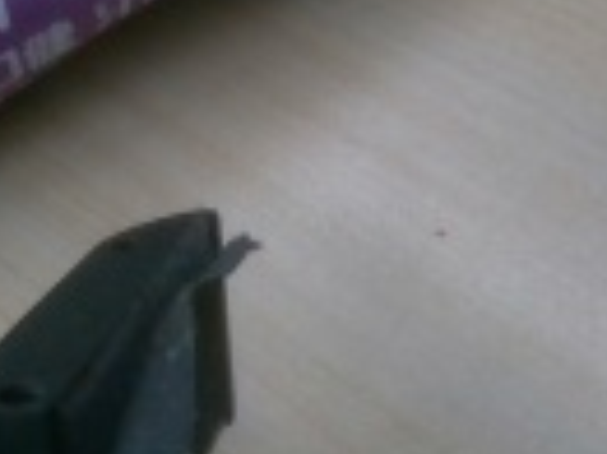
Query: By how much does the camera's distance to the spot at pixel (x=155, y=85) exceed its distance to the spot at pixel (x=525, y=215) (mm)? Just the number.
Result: 23
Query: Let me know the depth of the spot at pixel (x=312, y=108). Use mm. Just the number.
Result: 145
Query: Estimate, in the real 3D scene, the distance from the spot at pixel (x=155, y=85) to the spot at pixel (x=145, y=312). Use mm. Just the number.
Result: 80
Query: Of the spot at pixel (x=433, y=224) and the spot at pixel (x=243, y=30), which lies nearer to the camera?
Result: spot at pixel (x=433, y=224)
